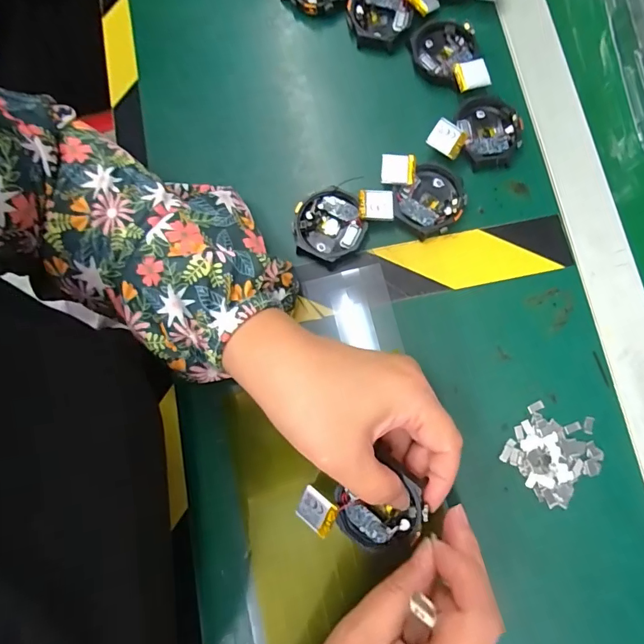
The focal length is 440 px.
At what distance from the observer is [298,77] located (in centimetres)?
33.1

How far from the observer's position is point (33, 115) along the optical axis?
24.8 cm

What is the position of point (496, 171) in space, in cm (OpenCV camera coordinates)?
(12.9, -11.0, 29.8)

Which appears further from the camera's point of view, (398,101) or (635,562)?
(398,101)

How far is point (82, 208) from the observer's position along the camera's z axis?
0.808 feet

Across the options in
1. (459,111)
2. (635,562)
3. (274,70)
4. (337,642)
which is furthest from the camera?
(274,70)

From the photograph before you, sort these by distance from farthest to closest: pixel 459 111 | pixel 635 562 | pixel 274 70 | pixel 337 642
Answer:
pixel 274 70 → pixel 459 111 → pixel 635 562 → pixel 337 642

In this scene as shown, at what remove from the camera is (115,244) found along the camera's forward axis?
0.242 meters

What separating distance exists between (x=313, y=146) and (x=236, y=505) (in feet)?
0.857

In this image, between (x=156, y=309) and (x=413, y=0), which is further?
(x=413, y=0)

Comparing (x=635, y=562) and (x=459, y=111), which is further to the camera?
(x=459, y=111)

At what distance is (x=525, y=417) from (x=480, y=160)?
0.182 meters

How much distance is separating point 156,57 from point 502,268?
32.0 centimetres

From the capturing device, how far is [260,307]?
0.766 ft

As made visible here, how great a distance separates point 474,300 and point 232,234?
0.163 m

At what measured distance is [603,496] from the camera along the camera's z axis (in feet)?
0.841

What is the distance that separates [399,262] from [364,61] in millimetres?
166

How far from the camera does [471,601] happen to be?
6.96 inches

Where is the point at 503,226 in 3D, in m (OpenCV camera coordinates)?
(0.132, -0.069, 0.294)

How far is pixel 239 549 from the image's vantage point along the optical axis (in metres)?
0.309

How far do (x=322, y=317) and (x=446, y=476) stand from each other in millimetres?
130

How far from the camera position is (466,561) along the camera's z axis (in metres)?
0.191

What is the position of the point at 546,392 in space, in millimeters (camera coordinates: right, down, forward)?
(151, 46, 272)
